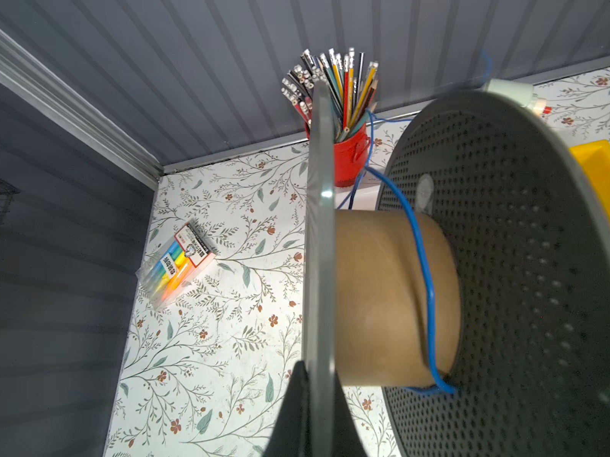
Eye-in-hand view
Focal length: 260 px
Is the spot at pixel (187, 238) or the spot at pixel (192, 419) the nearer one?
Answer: spot at pixel (192, 419)
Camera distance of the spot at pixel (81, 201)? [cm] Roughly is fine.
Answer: 48
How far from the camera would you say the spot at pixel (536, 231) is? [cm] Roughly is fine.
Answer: 8
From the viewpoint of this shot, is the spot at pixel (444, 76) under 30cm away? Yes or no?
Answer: no
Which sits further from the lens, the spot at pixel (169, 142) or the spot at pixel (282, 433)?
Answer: spot at pixel (169, 142)
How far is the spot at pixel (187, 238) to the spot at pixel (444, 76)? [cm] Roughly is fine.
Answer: 57
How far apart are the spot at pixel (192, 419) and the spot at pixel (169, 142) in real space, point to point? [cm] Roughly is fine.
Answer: 51
